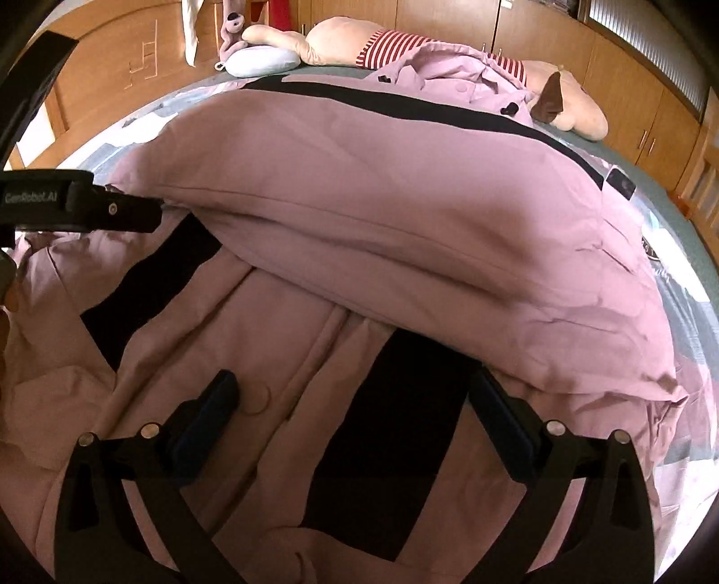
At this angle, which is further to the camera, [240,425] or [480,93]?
[480,93]

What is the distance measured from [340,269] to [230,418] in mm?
80

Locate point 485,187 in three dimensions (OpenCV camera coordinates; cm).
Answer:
(6.2, -5.1, 11.5)

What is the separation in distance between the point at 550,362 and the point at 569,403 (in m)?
0.024

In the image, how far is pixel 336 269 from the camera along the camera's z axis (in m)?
0.125

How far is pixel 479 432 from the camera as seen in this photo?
3.64 inches

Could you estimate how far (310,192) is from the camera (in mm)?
119

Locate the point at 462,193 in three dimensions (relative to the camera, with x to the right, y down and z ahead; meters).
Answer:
(0.049, -0.046, 0.116)

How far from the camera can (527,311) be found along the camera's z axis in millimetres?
117

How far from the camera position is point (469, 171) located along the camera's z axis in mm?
120

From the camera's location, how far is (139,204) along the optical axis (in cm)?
10.7

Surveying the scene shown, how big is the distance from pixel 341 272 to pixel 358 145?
6.8 cm

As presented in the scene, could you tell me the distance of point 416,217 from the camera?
0.113 metres

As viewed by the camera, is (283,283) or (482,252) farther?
(283,283)

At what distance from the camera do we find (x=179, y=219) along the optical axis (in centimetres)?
16.6

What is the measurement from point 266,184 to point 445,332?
107mm

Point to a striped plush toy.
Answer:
(359, 40)

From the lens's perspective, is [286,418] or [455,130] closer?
[286,418]
